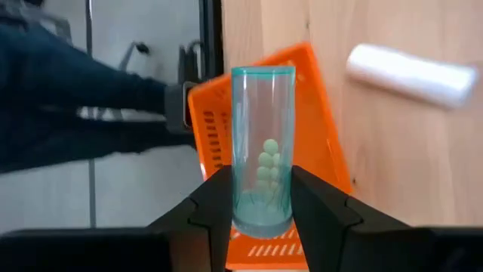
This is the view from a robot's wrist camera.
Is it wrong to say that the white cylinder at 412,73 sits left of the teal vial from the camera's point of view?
yes
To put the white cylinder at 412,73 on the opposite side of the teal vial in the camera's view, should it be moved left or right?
left
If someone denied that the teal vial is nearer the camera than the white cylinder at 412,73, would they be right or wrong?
wrong
